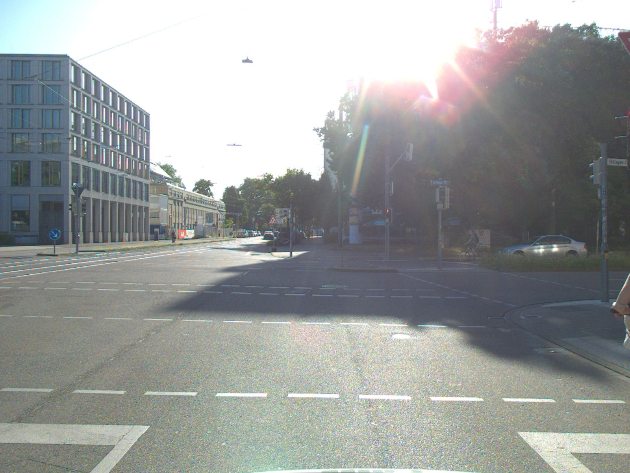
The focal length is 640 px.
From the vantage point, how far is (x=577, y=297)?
16191 mm

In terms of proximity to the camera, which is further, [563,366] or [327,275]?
[327,275]

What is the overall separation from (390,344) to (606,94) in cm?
3930

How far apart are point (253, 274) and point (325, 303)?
8.55 meters

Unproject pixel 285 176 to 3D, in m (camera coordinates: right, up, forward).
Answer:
(-3.67, 7.11, 79.46)

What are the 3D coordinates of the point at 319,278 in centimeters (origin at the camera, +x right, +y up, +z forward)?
(15, -135, 2117)

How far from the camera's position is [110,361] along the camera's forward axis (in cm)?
769

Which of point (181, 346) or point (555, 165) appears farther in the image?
point (555, 165)

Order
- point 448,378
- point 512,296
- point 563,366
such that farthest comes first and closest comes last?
point 512,296, point 563,366, point 448,378

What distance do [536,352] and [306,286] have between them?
33.4 ft

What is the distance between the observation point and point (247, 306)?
45.0 ft

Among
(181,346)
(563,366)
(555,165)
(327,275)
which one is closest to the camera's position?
(563,366)

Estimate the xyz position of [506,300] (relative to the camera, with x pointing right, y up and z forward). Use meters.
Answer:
(4.69, -1.49, 15.47)

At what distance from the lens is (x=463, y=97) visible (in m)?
42.3

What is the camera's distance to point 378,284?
19.5 meters

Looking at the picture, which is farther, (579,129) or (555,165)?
(555,165)

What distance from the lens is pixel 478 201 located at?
4603 centimetres

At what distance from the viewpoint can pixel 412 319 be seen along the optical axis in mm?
11974

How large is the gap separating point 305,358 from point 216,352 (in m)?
1.24

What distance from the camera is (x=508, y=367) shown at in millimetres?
7694

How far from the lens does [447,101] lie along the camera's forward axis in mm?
43445

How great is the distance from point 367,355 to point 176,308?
5.83 meters

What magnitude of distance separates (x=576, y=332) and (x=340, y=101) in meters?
42.9
